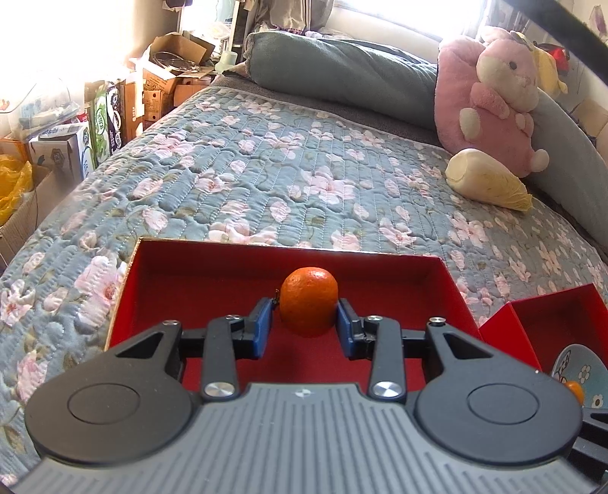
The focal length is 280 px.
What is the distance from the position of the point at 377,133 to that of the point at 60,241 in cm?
53.0

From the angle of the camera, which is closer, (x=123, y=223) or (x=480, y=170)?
(x=123, y=223)

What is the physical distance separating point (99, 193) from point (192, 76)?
1.56m

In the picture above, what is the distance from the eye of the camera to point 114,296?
0.16 m

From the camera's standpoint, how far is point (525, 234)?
14.84 inches

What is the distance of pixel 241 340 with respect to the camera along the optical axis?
98 millimetres

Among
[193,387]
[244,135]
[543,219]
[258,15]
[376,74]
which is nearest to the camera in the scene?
[193,387]

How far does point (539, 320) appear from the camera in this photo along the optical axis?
206 millimetres

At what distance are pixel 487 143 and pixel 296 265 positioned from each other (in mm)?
519

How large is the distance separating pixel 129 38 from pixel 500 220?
190.4 cm

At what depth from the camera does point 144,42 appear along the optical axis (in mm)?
1269

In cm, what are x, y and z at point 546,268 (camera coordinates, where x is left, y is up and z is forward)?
(-37.8, -4.7, 32.3)

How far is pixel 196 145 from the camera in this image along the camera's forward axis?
1.074ft

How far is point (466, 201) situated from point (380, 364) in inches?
16.68

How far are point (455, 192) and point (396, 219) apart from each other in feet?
0.60

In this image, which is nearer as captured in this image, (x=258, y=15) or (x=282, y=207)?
(x=282, y=207)

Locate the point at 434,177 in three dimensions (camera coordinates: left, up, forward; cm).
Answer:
(-21.6, 10.2, 43.2)

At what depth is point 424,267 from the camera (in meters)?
0.23

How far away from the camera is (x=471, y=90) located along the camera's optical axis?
1.538 feet

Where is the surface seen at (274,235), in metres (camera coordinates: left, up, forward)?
(0.027, 0.003, 0.247)

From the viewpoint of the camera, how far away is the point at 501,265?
0.976ft

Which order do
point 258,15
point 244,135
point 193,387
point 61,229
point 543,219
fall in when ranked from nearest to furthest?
1. point 193,387
2. point 61,229
3. point 244,135
4. point 543,219
5. point 258,15

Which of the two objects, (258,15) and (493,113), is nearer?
(493,113)
